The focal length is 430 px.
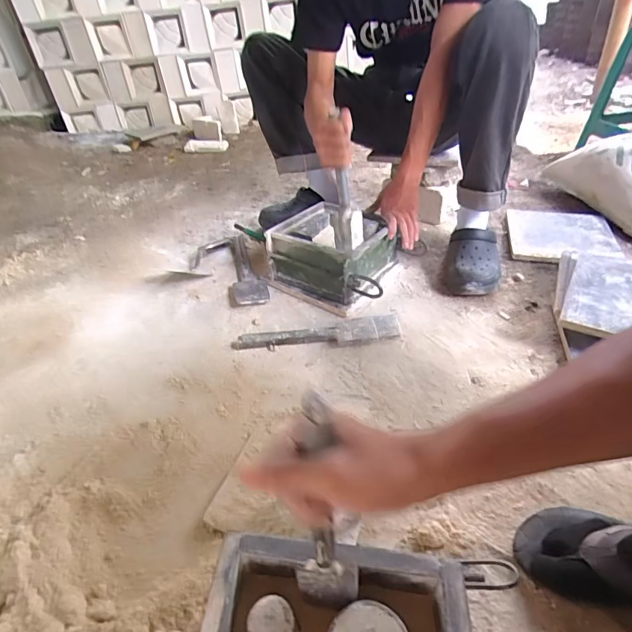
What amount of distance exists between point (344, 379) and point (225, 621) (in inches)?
17.14

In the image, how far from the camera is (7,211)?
1436 mm

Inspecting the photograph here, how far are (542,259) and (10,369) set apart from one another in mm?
1170

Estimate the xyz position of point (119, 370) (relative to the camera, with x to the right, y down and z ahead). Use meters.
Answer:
(-0.373, 0.103, 0.809)

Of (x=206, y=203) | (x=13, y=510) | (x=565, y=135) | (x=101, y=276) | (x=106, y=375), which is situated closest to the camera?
(x=13, y=510)

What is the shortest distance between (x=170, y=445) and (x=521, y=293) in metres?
0.780

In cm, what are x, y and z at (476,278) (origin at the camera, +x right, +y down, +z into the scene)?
(34.2, -8.0, 90.3)

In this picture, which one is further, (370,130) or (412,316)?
(370,130)

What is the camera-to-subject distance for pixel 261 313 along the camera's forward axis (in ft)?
3.035

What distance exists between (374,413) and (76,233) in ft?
3.569

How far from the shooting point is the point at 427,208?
1196 millimetres

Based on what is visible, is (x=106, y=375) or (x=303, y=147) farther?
(x=303, y=147)

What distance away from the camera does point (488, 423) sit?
0.289 m

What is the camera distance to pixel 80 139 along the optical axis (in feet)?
6.377

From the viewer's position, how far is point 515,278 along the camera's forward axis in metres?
0.994

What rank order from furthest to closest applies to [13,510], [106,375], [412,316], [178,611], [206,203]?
[206,203]
[412,316]
[106,375]
[13,510]
[178,611]

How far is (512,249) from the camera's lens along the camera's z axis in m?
1.049

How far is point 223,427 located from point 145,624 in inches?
11.31

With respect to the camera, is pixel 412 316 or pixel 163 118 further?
pixel 163 118

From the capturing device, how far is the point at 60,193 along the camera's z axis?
61.95 inches

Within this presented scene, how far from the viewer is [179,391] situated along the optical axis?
30.45 inches

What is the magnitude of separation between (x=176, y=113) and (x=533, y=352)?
1925 mm

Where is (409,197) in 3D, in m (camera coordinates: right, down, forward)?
(0.201, -0.256, 0.919)
